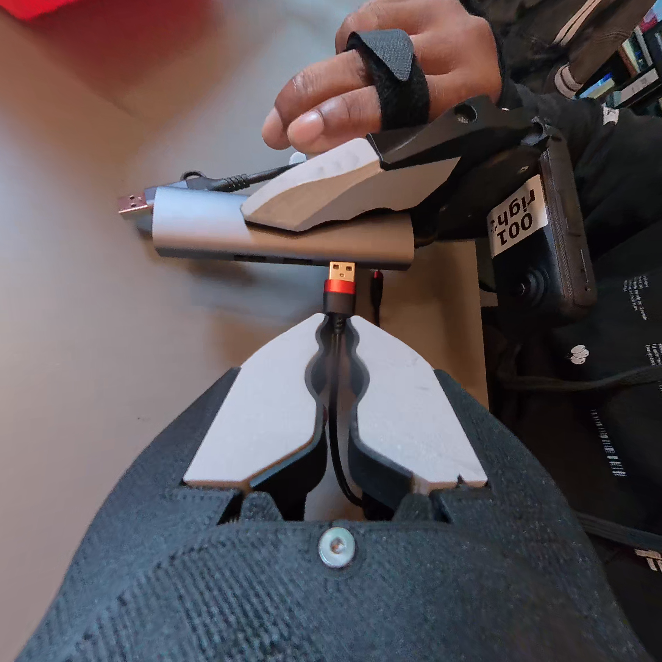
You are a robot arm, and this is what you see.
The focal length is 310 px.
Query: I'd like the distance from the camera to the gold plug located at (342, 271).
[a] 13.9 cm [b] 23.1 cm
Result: [a]
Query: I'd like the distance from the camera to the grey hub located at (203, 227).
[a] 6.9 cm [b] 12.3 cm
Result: [b]
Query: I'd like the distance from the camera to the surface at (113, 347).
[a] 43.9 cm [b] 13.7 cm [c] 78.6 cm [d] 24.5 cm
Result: [b]
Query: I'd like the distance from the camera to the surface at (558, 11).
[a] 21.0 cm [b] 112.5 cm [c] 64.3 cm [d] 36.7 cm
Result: [c]
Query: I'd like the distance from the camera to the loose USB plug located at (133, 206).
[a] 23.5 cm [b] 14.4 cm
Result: [b]
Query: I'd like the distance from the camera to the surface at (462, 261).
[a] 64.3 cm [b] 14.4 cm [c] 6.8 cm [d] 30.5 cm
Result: [d]
